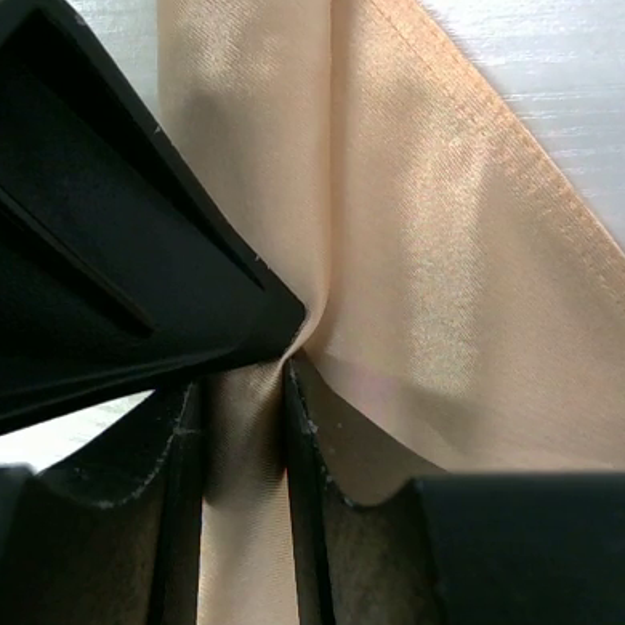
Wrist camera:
Need the left-right offset of the cloth at <483, 319> wrt the fingertips. (Unit: inches) Tell me briefly.
1.9 inches right or so.
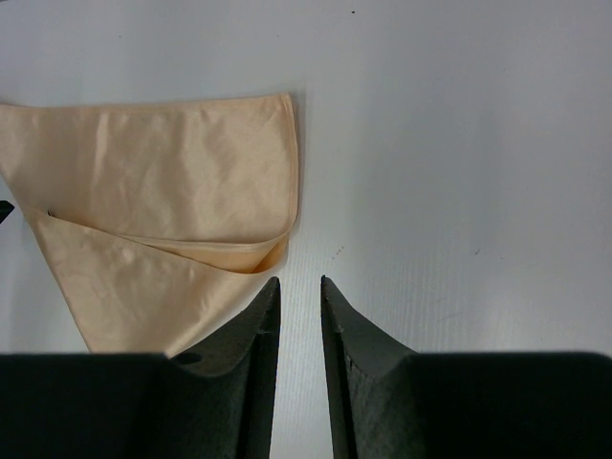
Need the left-right offset of the cloth at <160, 207> wrt the fingertips. (Unit: inches) Tell me briefly.
5.6 inches left or so.
